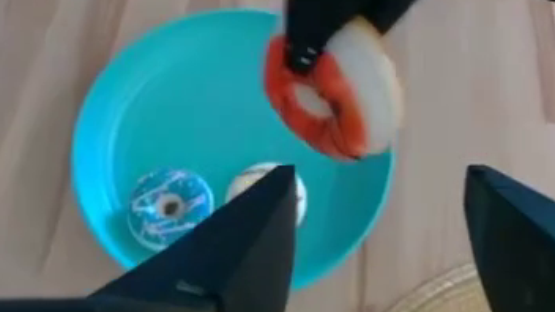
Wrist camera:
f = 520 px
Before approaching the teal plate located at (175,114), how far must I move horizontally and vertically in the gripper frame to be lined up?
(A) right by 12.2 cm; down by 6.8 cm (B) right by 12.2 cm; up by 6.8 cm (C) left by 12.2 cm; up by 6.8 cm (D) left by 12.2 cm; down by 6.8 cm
(D)
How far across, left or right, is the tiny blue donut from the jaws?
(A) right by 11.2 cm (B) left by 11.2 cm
(B)
